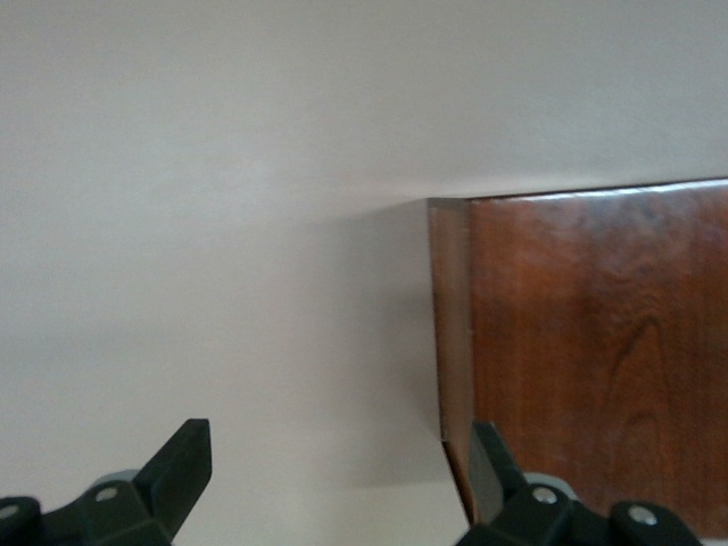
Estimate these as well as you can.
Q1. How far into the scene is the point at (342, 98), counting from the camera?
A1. About 548mm

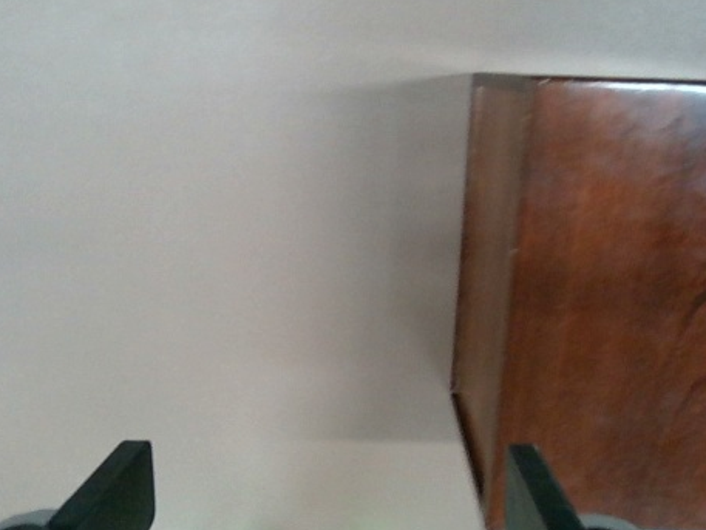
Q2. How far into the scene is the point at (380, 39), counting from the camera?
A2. About 560mm

